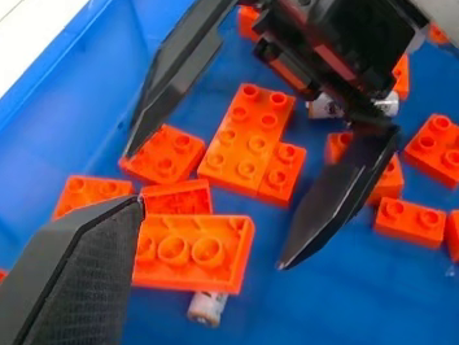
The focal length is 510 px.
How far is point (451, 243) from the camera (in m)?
0.219
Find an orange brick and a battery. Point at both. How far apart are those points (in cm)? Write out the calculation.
Orange brick: pixel (187, 253), depth ≈ 19.6 cm
Battery: pixel (208, 305), depth ≈ 19.4 cm
Offset across the image ≈ 2.1 cm
Depth offset = 19.6 - 19.4 = 0.2 cm
Straight-line distance = √(offset across the image² + depth offset²) = √(2.1² + 0.2²) = 2.1 cm
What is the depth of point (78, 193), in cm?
22.1
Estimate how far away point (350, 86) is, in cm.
20.6
